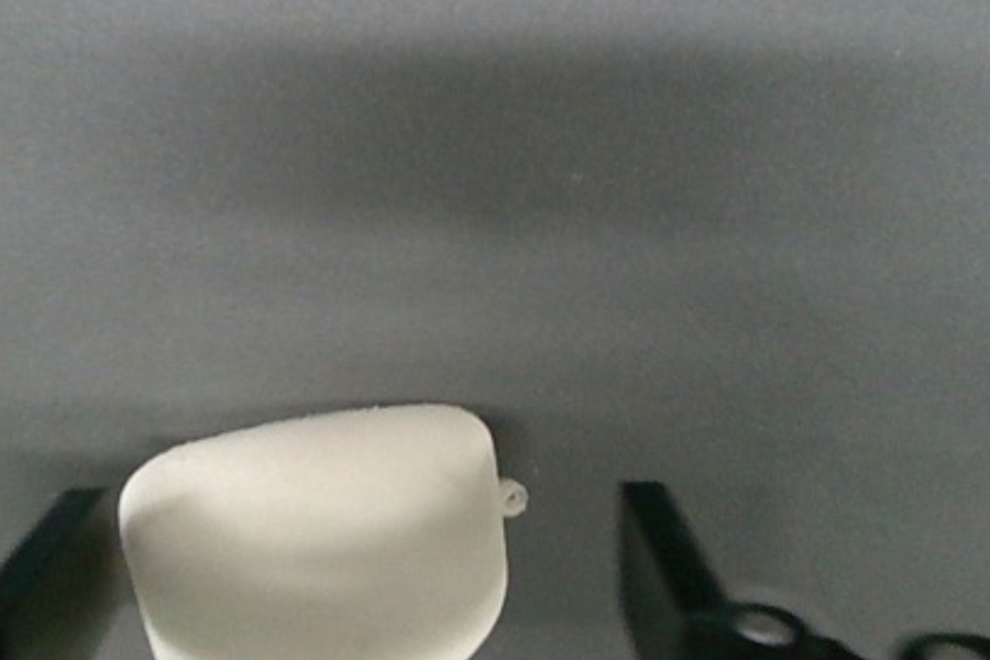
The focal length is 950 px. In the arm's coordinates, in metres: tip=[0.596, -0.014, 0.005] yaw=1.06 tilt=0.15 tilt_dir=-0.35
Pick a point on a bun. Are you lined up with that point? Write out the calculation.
Bun: pixel (319, 570)
Going straight down, the gripper lands at: (371, 554)
Offset right in the picture ≈ -0.007 m
Offset up in the picture ≈ 0.011 m
Picture right, in the arm's axes = (cos(yaw), sin(yaw)) = (cos(1.06), sin(1.06)) = (0.489, 0.872)
Picture up, in the arm's axes = (-sin(yaw), cos(yaw)) = (-0.872, 0.489)
Move = offset right × picture right + offset up × picture up = -0.007 × (0.489, 0.872) + 0.011 × (-0.872, 0.489) = (-0.013, -0.001) m
New position = tip + move = (0.596, -0.014) + (-0.013, -0.001) = (0.583, -0.015) m
Distance to move = √((-0.013)² + (-0.001)²) = 0.013 m
Lined up (within 0.02 m)? 0.013 < 0.02, so yes
